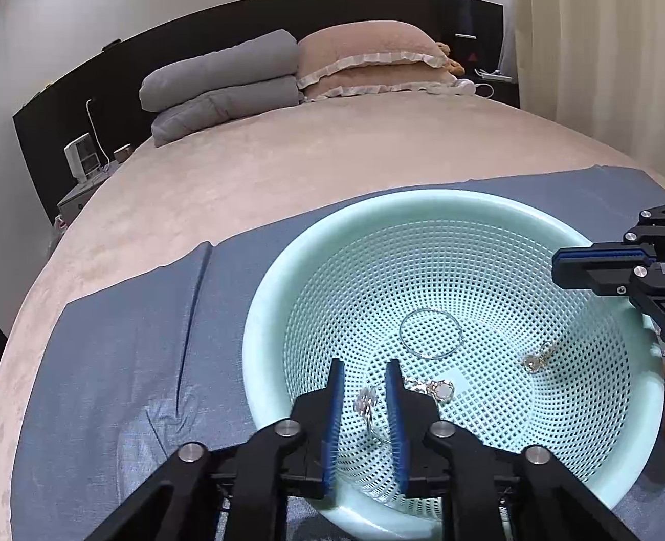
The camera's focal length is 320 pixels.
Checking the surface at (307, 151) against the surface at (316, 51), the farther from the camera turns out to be the surface at (316, 51).
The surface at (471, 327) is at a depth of 0.205 metres.
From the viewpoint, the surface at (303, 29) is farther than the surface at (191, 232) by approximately 0.778 metres.
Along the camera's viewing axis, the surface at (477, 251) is 0.203 metres out.
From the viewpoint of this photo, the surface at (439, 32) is 1.285 metres away.
